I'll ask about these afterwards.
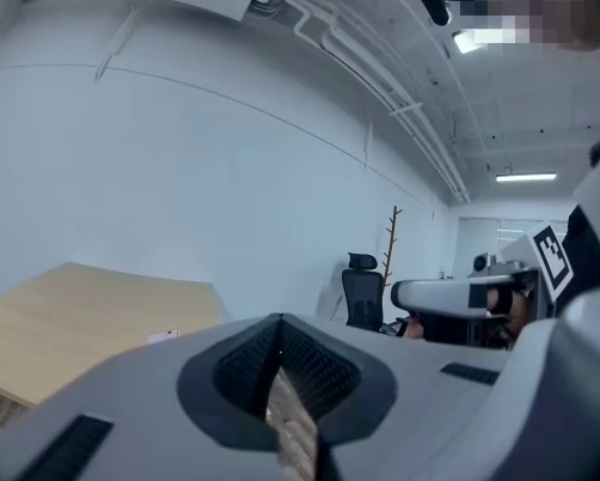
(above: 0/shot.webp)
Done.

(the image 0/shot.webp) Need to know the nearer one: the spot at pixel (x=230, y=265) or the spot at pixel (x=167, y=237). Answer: spot at pixel (x=167, y=237)
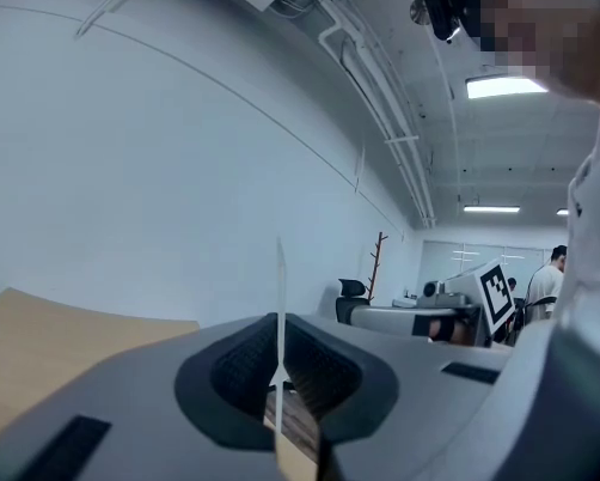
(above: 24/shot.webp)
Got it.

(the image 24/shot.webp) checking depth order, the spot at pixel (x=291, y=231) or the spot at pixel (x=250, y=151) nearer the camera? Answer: spot at pixel (x=250, y=151)
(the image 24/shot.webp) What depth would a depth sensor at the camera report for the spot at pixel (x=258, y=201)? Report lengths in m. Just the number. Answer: 1.068
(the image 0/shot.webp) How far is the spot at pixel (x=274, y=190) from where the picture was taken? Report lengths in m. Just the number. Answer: 1.316
